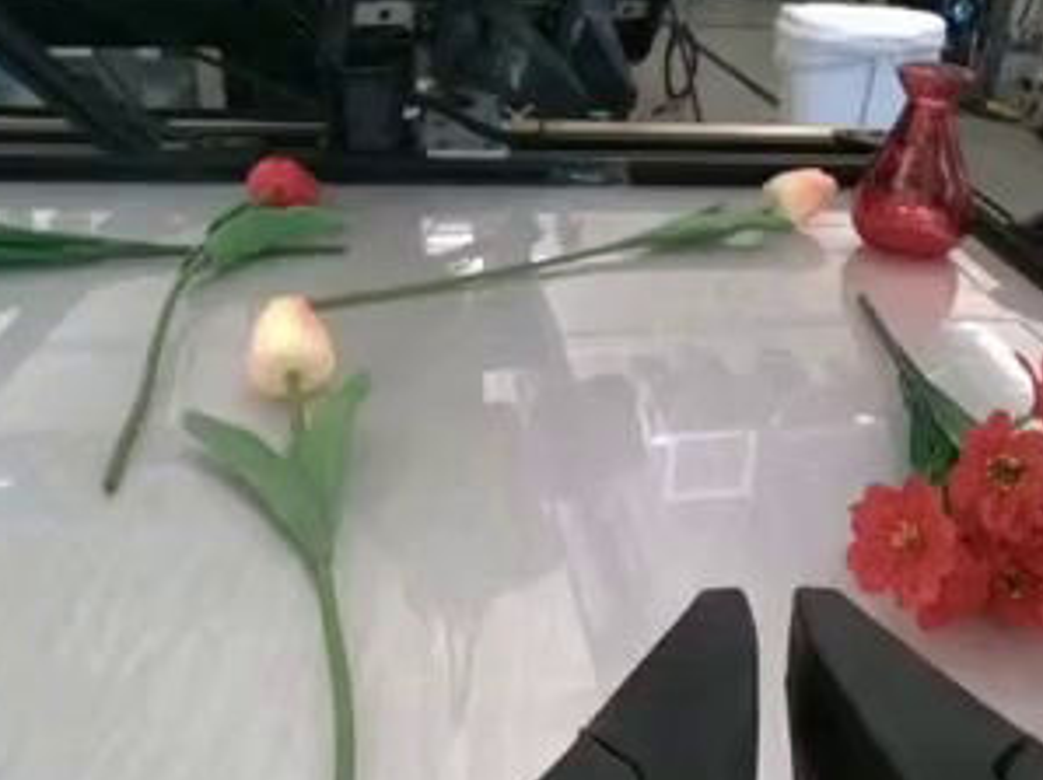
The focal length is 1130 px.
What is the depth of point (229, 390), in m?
0.454
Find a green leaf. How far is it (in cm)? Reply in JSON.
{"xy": [267, 232], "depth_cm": 58.7}
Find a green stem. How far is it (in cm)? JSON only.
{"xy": [141, 403], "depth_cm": 43.5}
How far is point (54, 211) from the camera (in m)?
0.612
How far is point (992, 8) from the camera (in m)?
4.127
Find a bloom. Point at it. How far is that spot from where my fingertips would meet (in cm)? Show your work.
Where the fingertips would meet: pixel (779, 639), depth ≈ 10.9 cm
Bloom: pixel (904, 554), depth ≈ 34.1 cm
Ahead = object depth − fingertip depth = 34.1 − 10.9 = 23.2 cm
Right of the fingertips ≈ 6.0 cm
Down from the fingertips ≈ 1.4 cm
Total distance = √(ahead² + right² + down²) = √(23.2² + 6.0² + 1.4²) = 24.0 cm
